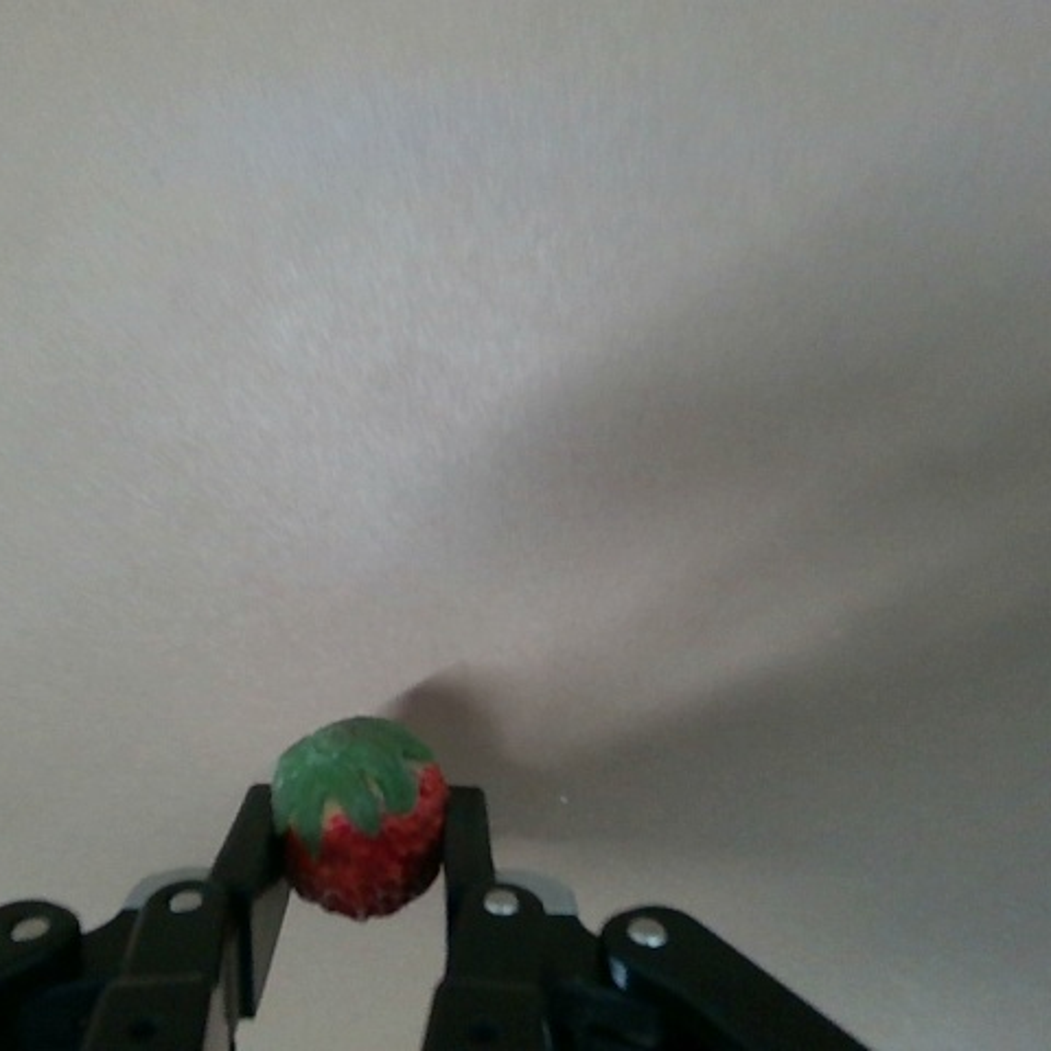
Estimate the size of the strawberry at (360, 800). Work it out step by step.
Actual size ~ 3.2 cm
Opposite edges: (341, 720), (387, 914)
Size in pixels = sqrt((387 - 341)**2 + (914 - 720)**2) = 199 px
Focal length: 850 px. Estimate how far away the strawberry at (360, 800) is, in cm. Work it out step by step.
Distance from the camera = focal length * actual size / size in pixels = 850 * 3.2 / 199 = 13.7 cm
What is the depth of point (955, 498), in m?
0.140
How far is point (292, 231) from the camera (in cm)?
16.0
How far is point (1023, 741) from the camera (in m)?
0.144
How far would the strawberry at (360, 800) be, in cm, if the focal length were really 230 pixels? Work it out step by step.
Distance from the camera = focal length * actual size / size in pixels = 230 * 3.2 / 199 = 3.7 cm
